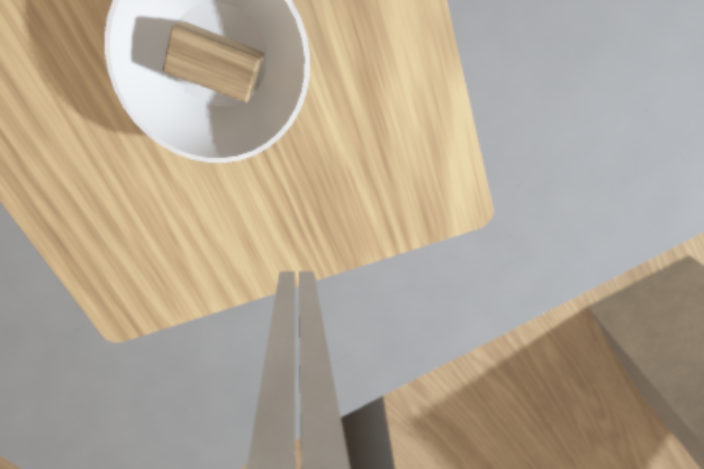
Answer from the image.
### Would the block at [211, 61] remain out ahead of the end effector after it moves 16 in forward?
no

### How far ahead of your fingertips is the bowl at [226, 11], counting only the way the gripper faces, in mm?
232 mm

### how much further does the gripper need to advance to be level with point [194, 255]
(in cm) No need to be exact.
24 cm

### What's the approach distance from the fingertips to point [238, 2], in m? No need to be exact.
0.23 m

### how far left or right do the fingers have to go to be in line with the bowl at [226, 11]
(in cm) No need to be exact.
4 cm to the left

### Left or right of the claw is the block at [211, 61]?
left

